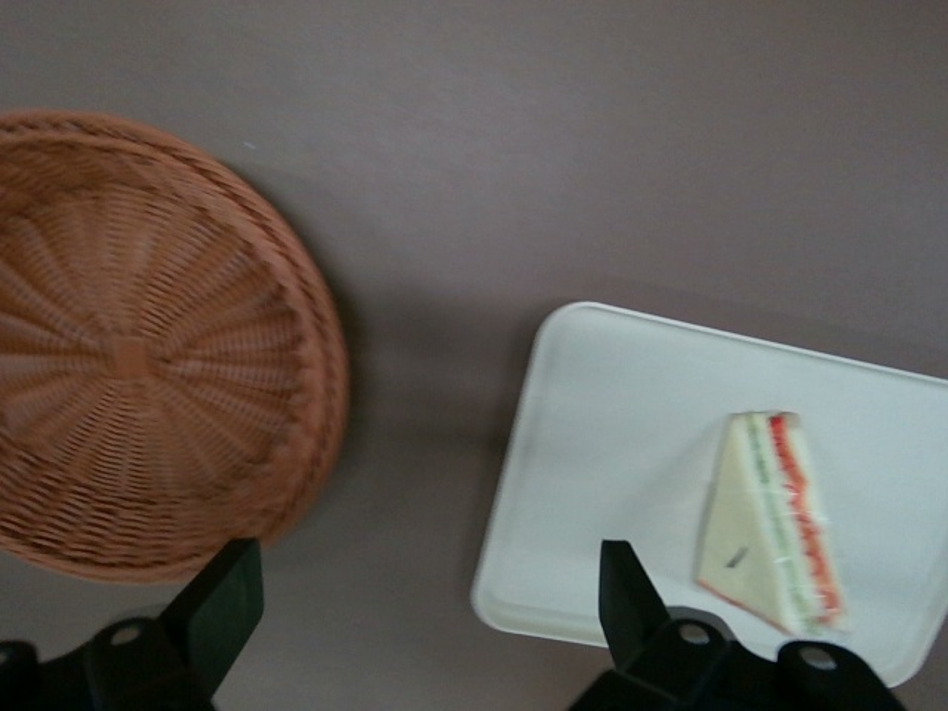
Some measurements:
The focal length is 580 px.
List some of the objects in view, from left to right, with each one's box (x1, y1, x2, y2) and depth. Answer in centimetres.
- brown wicker basket: [0, 111, 348, 582], 38.7 cm
- white plastic tray: [473, 304, 948, 686], 41.9 cm

